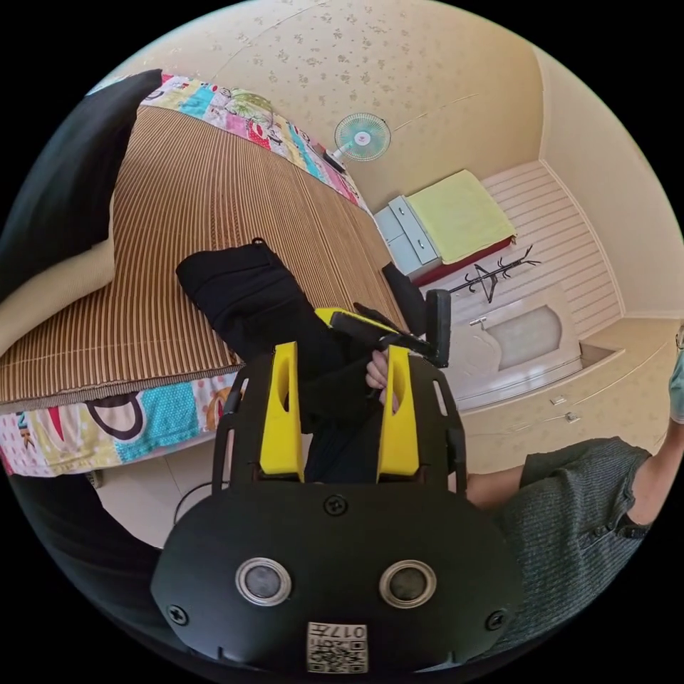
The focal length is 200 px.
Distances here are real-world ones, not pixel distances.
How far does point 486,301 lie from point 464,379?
97.8cm

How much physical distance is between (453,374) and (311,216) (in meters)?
2.402

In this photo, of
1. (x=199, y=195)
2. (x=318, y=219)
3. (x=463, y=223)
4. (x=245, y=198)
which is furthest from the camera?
(x=463, y=223)

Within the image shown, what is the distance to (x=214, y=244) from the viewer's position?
0.298 metres

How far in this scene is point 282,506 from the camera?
45 mm

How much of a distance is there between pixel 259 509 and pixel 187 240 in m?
0.399

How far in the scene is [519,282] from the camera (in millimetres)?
1651

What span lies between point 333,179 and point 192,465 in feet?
5.383

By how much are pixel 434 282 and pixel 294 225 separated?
2.208 metres

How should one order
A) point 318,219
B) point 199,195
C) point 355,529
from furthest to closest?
point 318,219 > point 199,195 > point 355,529

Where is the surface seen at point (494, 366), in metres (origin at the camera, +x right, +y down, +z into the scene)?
(1.815, 0.206, 2.006)

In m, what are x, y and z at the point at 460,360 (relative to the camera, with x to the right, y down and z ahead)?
(1.447, 0.142, 2.239)

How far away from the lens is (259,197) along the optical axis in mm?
434

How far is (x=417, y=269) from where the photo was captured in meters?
1.917

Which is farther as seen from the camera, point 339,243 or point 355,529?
point 339,243

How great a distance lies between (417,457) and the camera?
64 millimetres

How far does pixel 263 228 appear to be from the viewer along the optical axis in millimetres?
411

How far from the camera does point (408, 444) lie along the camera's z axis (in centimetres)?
6.8

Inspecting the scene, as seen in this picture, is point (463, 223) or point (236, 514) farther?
point (463, 223)

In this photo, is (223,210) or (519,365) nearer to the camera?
(223,210)

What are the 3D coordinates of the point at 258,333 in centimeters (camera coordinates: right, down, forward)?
(-11.3, -2.2, 25.3)

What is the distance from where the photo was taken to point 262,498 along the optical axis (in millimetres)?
46

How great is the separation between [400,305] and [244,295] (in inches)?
32.71
